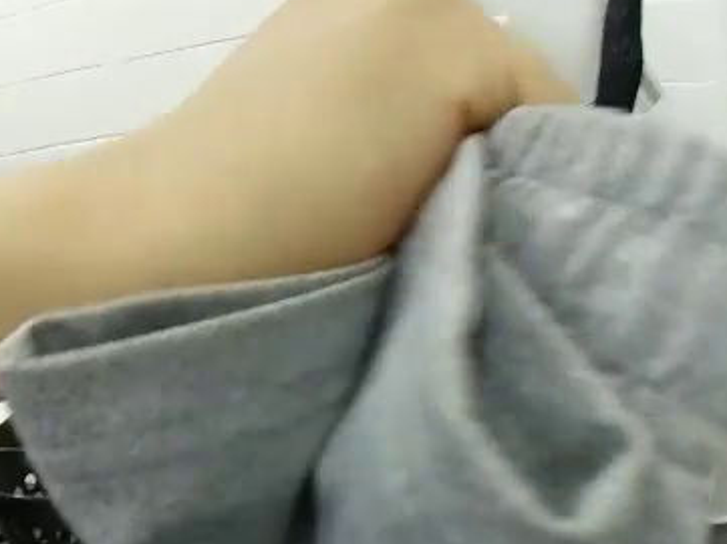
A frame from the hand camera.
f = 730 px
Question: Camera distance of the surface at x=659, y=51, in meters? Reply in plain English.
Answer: The distance from the camera to the surface at x=659, y=51 is 1.456 meters.

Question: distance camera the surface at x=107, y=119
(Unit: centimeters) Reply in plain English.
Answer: The camera is separated from the surface at x=107, y=119 by 173.6 centimeters.

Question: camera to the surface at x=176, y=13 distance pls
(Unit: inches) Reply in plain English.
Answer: The surface at x=176, y=13 sits 64.6 inches from the camera.

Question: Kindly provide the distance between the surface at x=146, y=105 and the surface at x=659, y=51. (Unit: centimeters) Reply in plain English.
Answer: The Euclidean distance from the surface at x=146, y=105 to the surface at x=659, y=51 measures 120.7 centimeters.

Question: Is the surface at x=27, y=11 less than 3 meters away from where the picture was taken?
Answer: Yes.

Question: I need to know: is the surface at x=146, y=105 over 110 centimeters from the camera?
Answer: Yes.

